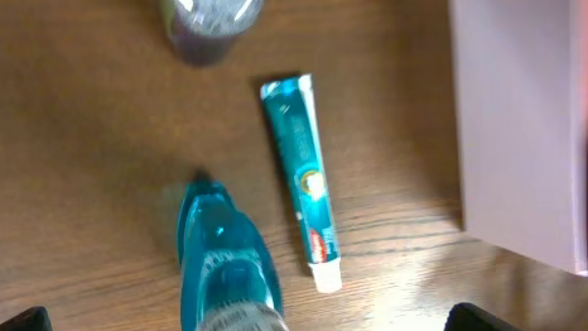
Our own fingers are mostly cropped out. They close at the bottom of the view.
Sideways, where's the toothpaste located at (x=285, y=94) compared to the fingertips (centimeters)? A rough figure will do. 2 cm to the right, approximately.
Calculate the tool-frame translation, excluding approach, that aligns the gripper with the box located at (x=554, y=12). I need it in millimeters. Shift 157 mm to the right and 59 mm up.
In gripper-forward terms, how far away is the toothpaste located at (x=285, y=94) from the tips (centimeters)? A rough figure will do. 20 cm from the fingertips.
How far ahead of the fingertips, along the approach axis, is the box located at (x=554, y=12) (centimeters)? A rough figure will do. The box located at (x=554, y=12) is 16 cm ahead.
